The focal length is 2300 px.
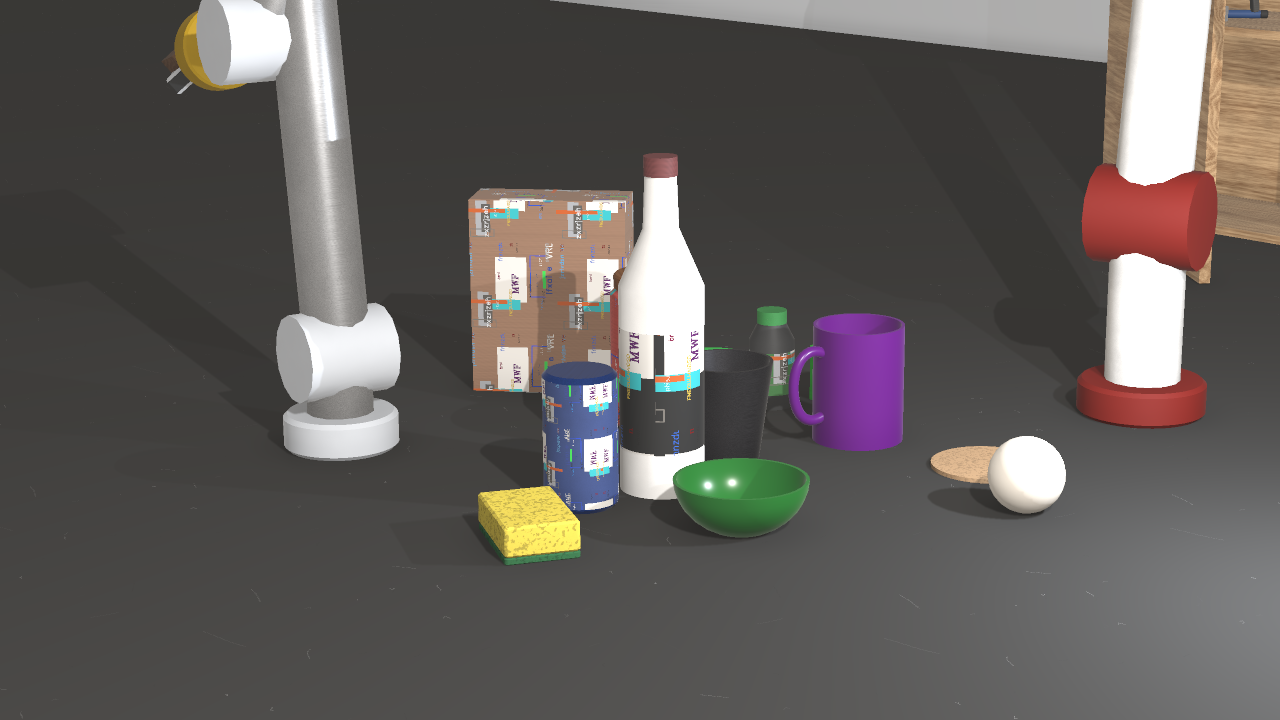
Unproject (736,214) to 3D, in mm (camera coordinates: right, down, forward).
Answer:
(138, -207, 3276)

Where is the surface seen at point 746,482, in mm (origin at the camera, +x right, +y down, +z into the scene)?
(93, 107, 2000)

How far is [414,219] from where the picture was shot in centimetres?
326.0

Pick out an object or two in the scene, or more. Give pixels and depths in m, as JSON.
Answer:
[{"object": "sponge", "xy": [529, 525], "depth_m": 1.869}, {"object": "cup", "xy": [735, 402], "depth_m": 2.097}]

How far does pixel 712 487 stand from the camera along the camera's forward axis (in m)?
1.994

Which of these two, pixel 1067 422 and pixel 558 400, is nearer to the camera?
pixel 558 400

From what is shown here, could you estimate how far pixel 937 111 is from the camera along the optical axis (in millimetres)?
4188

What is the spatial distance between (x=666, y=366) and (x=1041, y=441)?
0.329 metres

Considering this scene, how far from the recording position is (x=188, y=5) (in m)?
6.055

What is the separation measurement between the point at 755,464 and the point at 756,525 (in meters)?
0.103

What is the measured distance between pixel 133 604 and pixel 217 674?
169mm

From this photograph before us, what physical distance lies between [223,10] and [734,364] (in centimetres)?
57.2

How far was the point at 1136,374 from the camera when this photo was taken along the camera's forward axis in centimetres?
224.4

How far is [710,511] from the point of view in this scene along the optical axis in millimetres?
1904

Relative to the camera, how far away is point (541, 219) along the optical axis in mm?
2327

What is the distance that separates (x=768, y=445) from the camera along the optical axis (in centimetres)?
218.9

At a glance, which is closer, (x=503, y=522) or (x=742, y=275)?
(x=503, y=522)

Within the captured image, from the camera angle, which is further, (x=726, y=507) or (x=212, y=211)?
(x=212, y=211)
